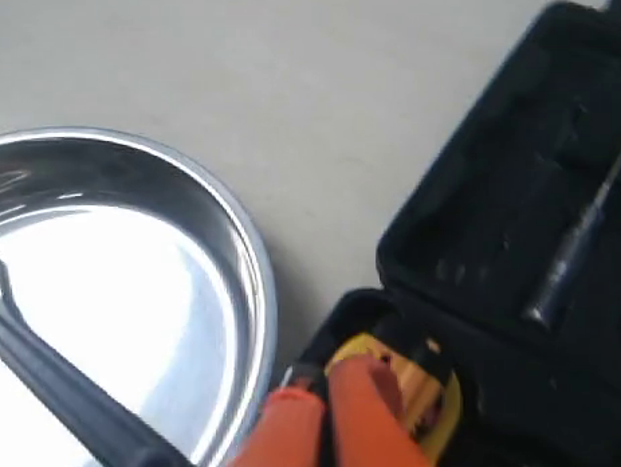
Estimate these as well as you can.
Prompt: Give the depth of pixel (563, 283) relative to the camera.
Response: approximately 314 millimetres

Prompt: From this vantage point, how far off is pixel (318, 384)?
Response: approximately 104 millimetres

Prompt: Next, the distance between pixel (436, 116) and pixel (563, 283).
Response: approximately 139 millimetres

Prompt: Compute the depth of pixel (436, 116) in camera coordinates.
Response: approximately 405 millimetres

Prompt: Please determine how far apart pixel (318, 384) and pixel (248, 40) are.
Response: approximately 382 millimetres

